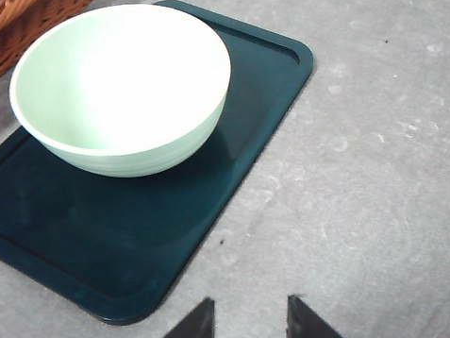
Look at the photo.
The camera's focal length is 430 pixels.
What's the minimum gripper opening that fits around the pale green bowl, in cm? Format: JSON
Answer: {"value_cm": 12.6}
Looking at this photo, what's the depth of the black tray, in cm? Format: JSON
Answer: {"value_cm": 26.7}
How far is the pale green bowl near (120, 77) away from the black tray near (129, 248), in cm? Format: JSON
Answer: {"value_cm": 13.1}
How much distance separates the camera from the pale green bowl, in cm? Format: JSON
Answer: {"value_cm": 31.3}
